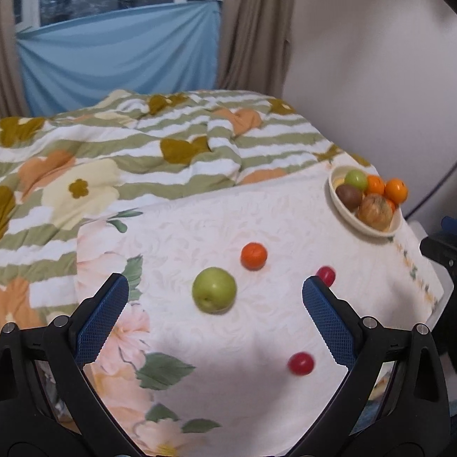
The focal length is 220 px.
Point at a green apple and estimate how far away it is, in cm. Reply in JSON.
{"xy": [213, 288], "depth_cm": 22.9}
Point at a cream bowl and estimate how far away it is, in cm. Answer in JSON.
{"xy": [345, 206], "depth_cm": 35.7}
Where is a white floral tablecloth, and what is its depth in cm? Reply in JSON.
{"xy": [253, 334], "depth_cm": 23.8}
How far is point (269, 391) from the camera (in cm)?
19.0
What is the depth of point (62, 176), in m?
0.57
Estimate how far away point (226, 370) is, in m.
0.21
